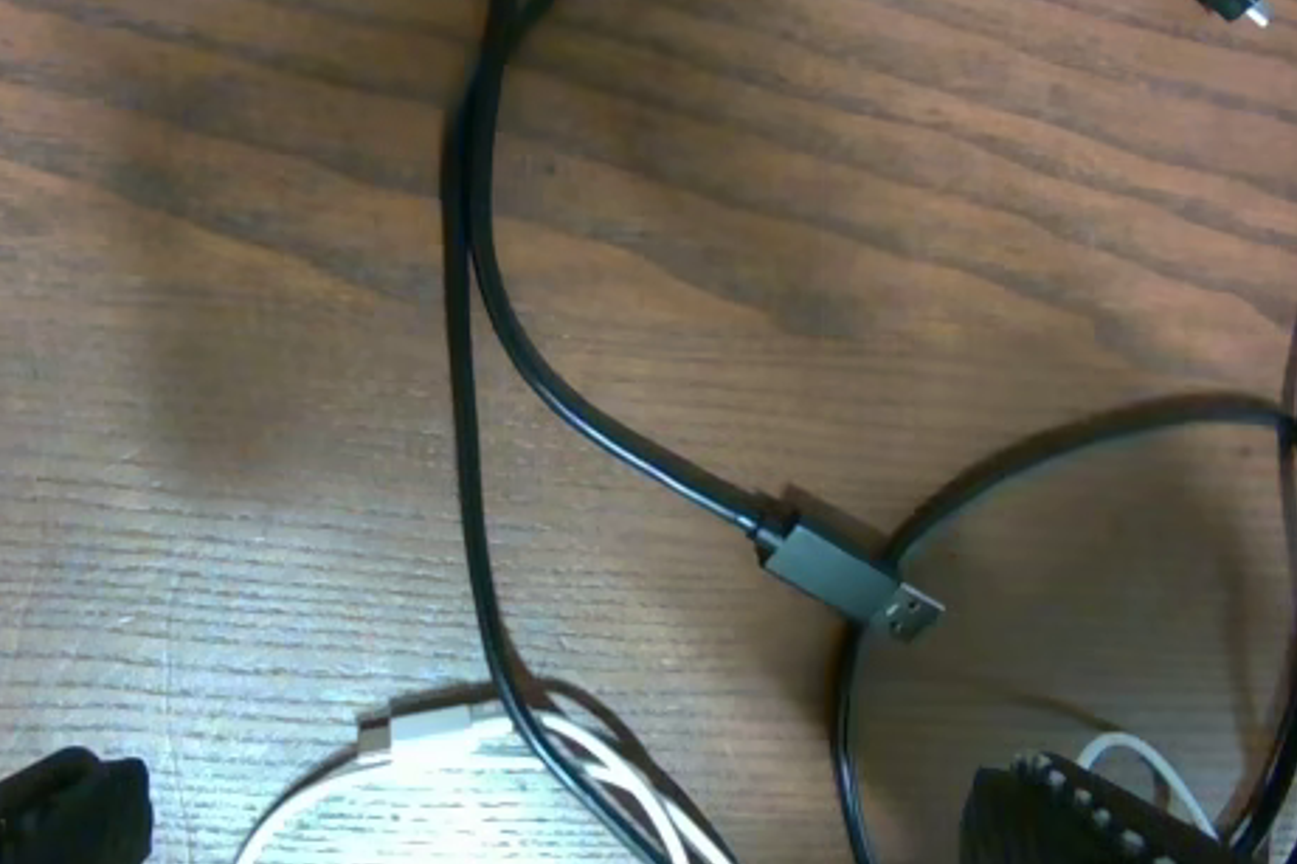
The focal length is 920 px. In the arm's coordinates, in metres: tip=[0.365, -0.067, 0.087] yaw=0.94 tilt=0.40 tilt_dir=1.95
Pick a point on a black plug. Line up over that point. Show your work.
Black plug: pixel (851, 564)
Going straight down, the gripper lands at: (453, 594)
Gap right in the picture ≈ 0.082 m
Gap up in the picture ≈ 0.006 m
Picture right, in the arm's axes = (cos(yaw), sin(yaw)) = (cos(0.94), sin(0.94)) = (0.590, 0.808)
Picture up, in the arm's axes = (-sin(yaw), cos(yaw)) = (-0.808, 0.590)
Move = gap right · picture right + gap up · picture up = 0.082 · (0.590, 0.808) + 0.006 · (-0.808, 0.590) = (0.044, 0.070) m
New position = tip + move = (0.365, -0.067) + (0.044, 0.070) = (0.409, 0.003) m
Length of the move = √(0.044² + 0.070²) = 0.083 m
Lined up before moving (within 0.02 m)? 0.083 ≥ 0.02, so no
